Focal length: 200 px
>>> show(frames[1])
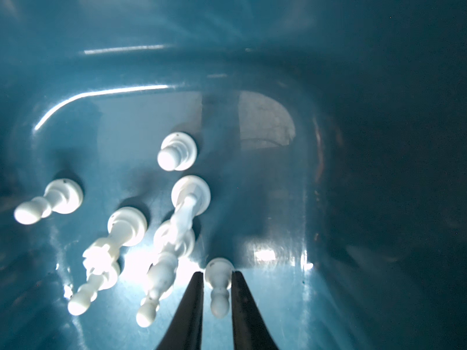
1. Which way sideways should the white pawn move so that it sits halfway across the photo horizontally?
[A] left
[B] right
B
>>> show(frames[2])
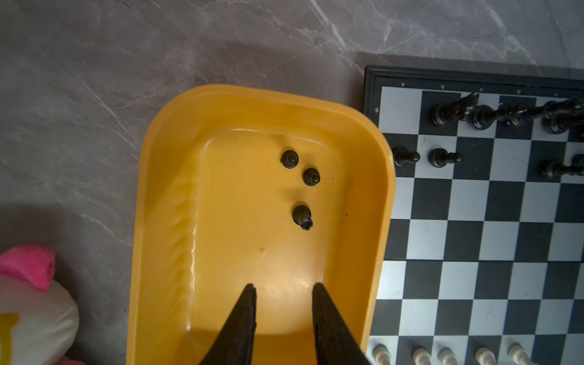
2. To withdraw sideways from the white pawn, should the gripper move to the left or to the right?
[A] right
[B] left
B
